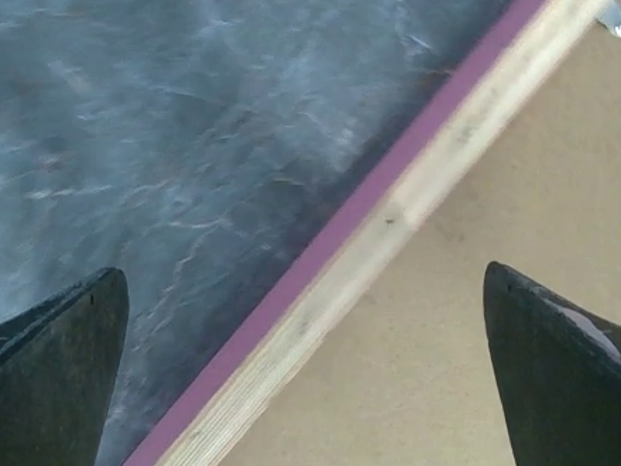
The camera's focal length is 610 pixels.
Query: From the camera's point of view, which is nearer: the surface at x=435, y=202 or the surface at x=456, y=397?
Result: The surface at x=435, y=202
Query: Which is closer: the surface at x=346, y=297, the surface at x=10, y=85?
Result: The surface at x=10, y=85
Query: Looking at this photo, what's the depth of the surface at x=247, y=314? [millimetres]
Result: Approximately 191 millimetres
